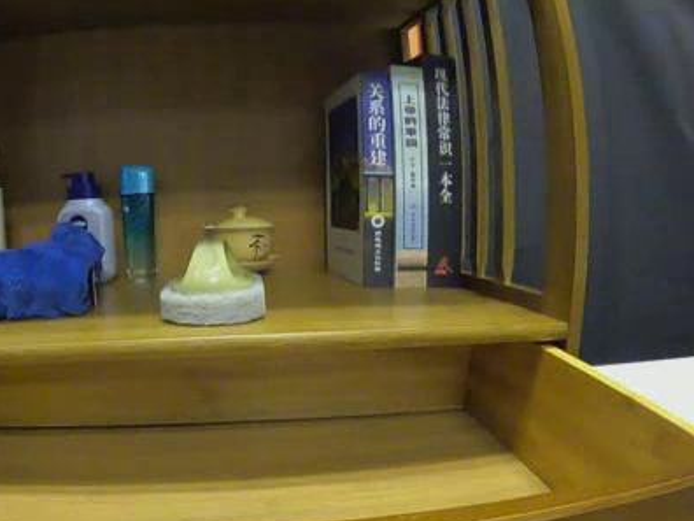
Which of the surface at (638,195) or the honey-brown wooden drawer at pixel (219,488) is the shorter distance from the camera?
the honey-brown wooden drawer at pixel (219,488)

What's the 3D distance the surface at (684,307) to the pale-green ceramic lid at pixel (212,281)?
43.4 inches

What is the depth value of the pale-green ceramic lid at pixel (212,281)?
14.3 inches

25 inches — is the matching countertop at pixel (325,327) closer than that to the camera?
yes

depth of the surface at (684,307)
43.0 inches

Distance of the surface at (372,479) from camera < 20 inches?
yes

how far between the honey-brown wooden drawer at pixel (219,488) and the matching countertop at pixel (325,327)
5.6 inches

Estimate how far from the lens the surface at (677,292) is.
43.7 inches

